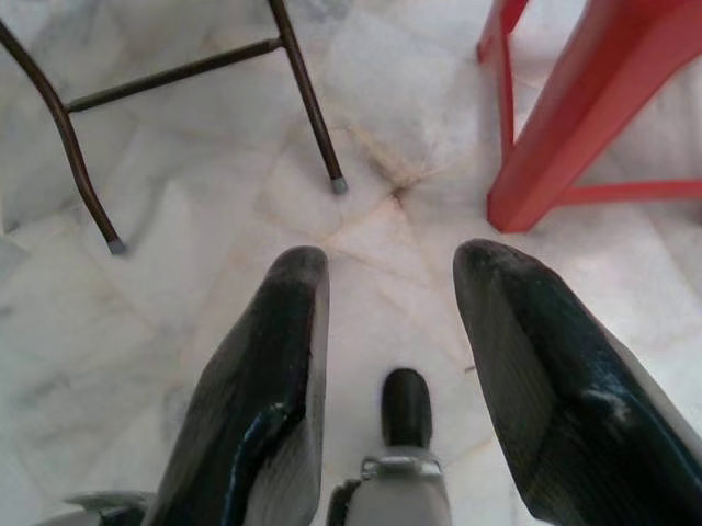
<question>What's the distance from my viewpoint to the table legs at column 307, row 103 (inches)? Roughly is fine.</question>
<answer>about 27in</answer>
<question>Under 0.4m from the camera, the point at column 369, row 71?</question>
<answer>no</answer>
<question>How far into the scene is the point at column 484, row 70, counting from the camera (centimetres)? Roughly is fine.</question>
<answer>about 74cm</answer>
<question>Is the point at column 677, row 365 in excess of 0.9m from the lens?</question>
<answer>no</answer>
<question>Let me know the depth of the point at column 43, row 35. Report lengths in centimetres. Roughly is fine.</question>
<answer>about 89cm</answer>
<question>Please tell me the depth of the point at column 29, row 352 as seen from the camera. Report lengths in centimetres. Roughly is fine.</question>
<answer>about 81cm</answer>
